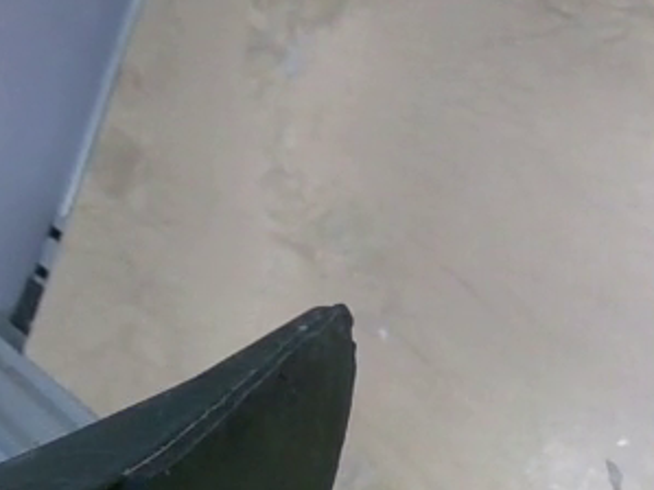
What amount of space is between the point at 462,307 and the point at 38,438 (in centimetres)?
34.4

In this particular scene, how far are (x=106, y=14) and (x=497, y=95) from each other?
0.368m

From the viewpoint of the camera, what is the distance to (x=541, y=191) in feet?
1.441

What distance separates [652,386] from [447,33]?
0.691ft

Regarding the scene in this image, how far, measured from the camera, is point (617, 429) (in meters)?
0.401

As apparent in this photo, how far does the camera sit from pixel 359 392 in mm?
507

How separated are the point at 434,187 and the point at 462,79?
0.056 m

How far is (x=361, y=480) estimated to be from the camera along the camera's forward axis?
500mm

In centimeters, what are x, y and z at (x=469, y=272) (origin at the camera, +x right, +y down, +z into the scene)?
(6.9, 1.3, 46.4)

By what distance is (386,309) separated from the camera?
0.500 m

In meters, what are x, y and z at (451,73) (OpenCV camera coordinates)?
(0.063, -0.088, 0.485)

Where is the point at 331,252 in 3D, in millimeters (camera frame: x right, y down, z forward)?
(4, 4, 531)

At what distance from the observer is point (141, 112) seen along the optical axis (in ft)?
2.164

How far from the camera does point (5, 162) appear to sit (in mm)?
734

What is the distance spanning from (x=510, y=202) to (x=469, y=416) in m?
0.105

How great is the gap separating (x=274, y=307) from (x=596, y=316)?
0.671ft

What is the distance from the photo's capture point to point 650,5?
40.7 centimetres

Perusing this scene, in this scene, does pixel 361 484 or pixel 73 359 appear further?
pixel 73 359

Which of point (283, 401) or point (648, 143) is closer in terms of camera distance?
point (283, 401)

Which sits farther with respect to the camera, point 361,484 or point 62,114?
point 62,114

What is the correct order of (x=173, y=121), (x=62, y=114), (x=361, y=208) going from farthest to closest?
1. (x=62, y=114)
2. (x=173, y=121)
3. (x=361, y=208)

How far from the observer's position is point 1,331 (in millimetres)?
751

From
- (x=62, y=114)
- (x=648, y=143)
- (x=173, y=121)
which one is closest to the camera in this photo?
(x=648, y=143)
